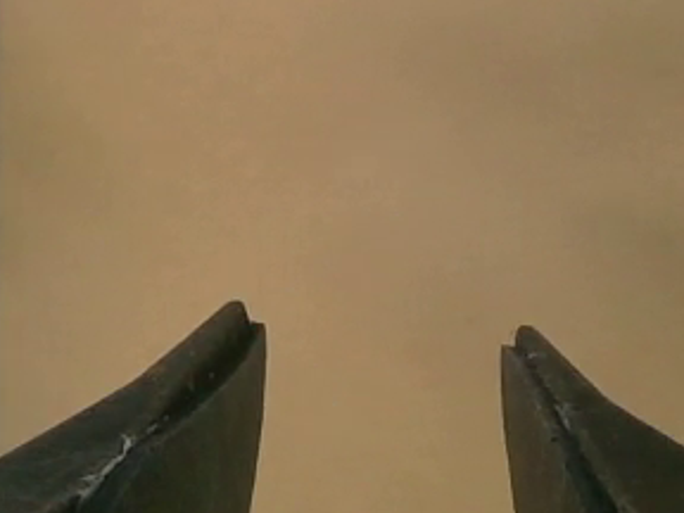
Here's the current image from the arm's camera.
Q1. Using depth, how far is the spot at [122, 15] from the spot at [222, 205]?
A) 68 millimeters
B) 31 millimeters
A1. A

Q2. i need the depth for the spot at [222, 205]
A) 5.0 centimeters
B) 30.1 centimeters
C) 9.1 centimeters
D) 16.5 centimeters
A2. B

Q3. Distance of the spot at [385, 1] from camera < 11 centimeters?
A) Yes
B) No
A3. B

